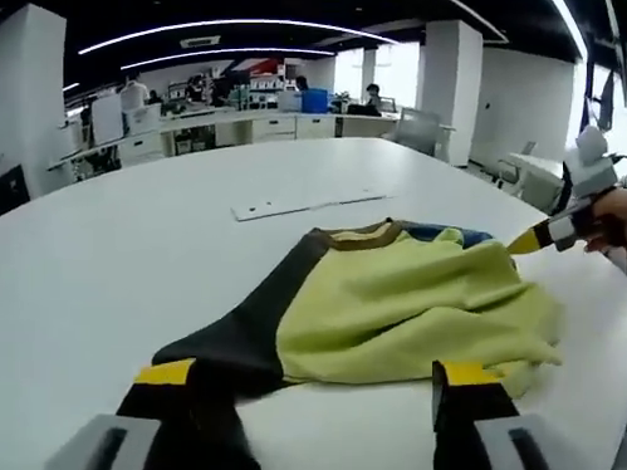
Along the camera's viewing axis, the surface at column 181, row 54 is 446 centimetres out.
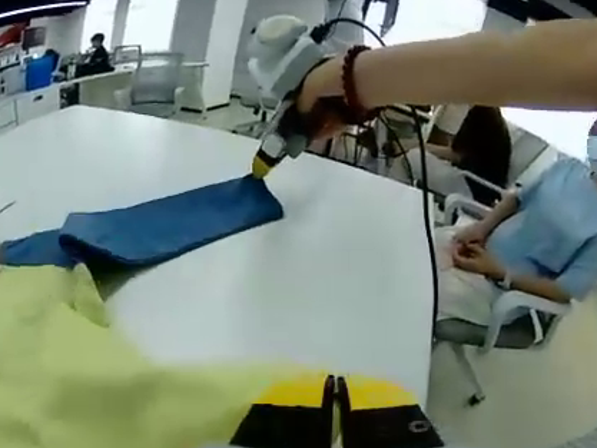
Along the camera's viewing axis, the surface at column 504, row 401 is 95 centimetres out.
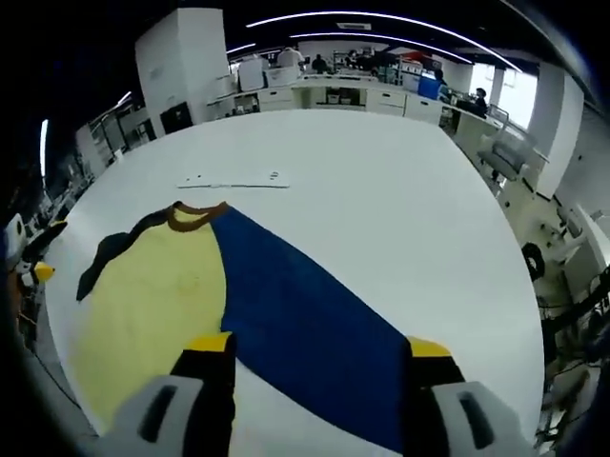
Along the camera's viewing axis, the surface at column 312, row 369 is 15 centimetres out.
